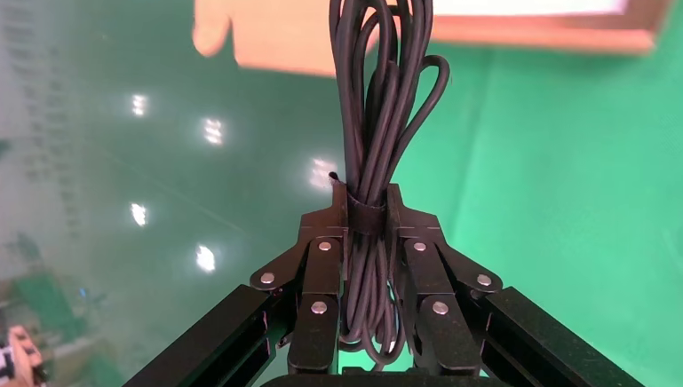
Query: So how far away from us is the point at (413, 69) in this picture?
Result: Depth: 13.9 cm.
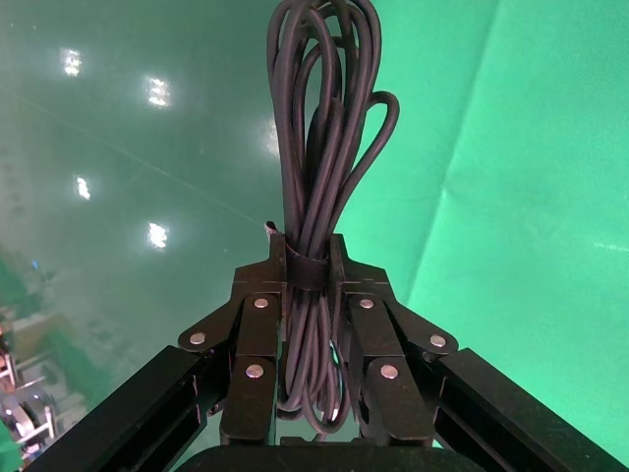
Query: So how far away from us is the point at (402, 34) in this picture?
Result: Depth: 35.8 cm.
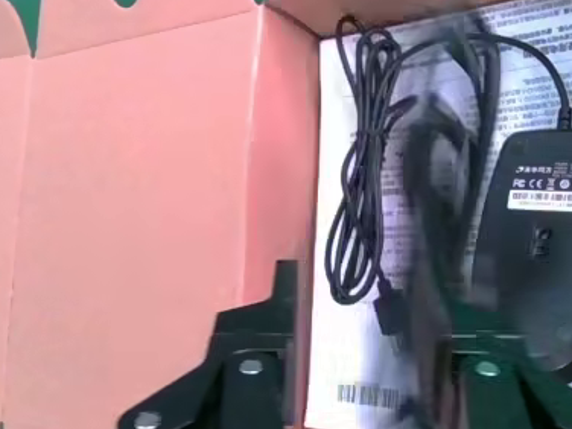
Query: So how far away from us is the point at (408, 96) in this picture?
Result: Depth: 29.2 cm.
